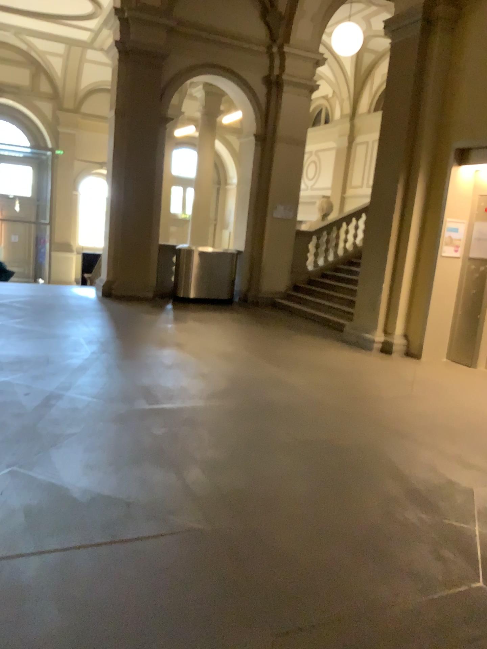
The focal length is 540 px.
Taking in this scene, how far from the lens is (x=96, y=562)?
225 centimetres

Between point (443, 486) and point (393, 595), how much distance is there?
1202 millimetres

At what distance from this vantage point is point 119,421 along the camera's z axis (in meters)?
3.83

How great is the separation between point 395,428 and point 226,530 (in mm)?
2087

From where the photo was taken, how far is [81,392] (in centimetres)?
432

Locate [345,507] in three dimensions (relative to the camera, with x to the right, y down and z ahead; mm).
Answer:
(538, 989, 2920)

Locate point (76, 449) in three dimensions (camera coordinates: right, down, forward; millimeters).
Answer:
(-1024, 767, 3311)

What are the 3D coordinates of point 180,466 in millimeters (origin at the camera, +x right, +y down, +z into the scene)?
(-380, 849, 3215)

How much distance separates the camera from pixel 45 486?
2820mm

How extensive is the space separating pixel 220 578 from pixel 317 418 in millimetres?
2181

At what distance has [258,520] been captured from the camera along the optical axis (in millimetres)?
2703

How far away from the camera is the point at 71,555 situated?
7.50 ft

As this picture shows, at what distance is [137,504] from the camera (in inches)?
108

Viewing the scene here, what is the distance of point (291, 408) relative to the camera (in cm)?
447

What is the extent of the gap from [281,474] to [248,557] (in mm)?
886

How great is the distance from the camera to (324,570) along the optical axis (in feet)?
7.72
